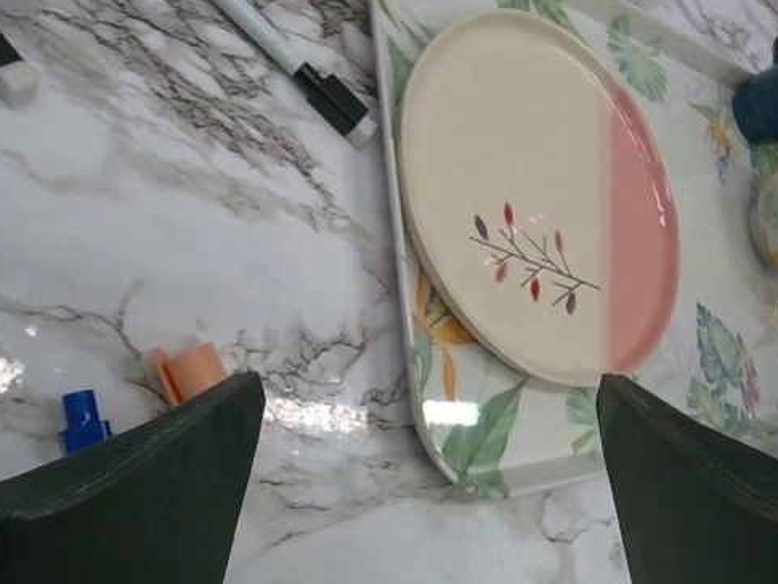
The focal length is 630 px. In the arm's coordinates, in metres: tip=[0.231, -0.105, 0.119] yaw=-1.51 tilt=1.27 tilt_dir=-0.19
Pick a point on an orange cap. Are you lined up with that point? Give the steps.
Orange cap: at (186, 371)
Where the gripper would land, going straight down: (256, 431)
Gap right in the picture ≈ -0.032 m
Gap up in the picture ≈ 0.015 m
Picture right, in the arm's axes = (cos(yaw), sin(yaw)) = (cos(-1.51), sin(-1.51)) = (0.061, -0.998)
Picture up, in the arm's axes = (-sin(yaw), cos(yaw)) = (0.998, 0.061)
Move = gap right · picture right + gap up · picture up = -0.032 · (0.061, -0.998) + 0.015 · (0.998, 0.061) = (0.013, 0.033) m
New position = tip + move = (0.231, -0.105) + (0.013, 0.033) = (0.244, -0.072) m
Distance to move = √(0.013² + 0.033²) = 0.035 m
Lined up (within 0.02 m)? 0.035 ≥ 0.02, so no
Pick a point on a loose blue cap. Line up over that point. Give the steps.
Loose blue cap: at (84, 417)
Where the gripper would land, going straight down: (256, 431)
Gap right in the picture ≈ -0.058 m
Gap up in the picture ≈ -0.001 m
Picture right, in the arm's axes = (cos(yaw), sin(yaw)) = (cos(-1.51), sin(-1.51)) = (0.061, -0.998)
Picture up, in the arm's axes = (-sin(yaw), cos(yaw)) = (0.998, 0.061)
Move = gap right · picture right + gap up · picture up = -0.058 · (0.061, -0.998) + (-0.001) · (0.998, 0.061) = (-0.005, 0.058) m
New position = tip + move = (0.231, -0.105) + (-0.005, 0.058) = (0.226, -0.047) m
Distance to move = √((-0.005)² + 0.058²) = 0.058 m
Lined up before moving (within 0.02 m)? 0.058 ≥ 0.02, so no
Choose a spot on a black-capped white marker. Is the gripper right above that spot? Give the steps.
Black-capped white marker: at (263, 29)
Where the gripper would land, going straight down: (256, 431)
Gap right in the picture ≈ -0.018 m
Gap up in the picture ≈ 0.161 m
Picture right, in the arm's axes = (cos(yaw), sin(yaw)) = (cos(-1.51), sin(-1.51)) = (0.061, -0.998)
Picture up, in the arm's axes = (-sin(yaw), cos(yaw)) = (0.998, 0.061)
Move = gap right · picture right + gap up · picture up = -0.018 · (0.061, -0.998) + 0.161 · (0.998, 0.061) = (0.160, 0.028) m
New position = tip + move = (0.231, -0.105) + (0.160, 0.028) = (0.391, -0.077) m
Distance to move = √(0.160² + 0.028²) = 0.162 m
Lined up (within 0.02 m)? 0.162 ≥ 0.02, so no
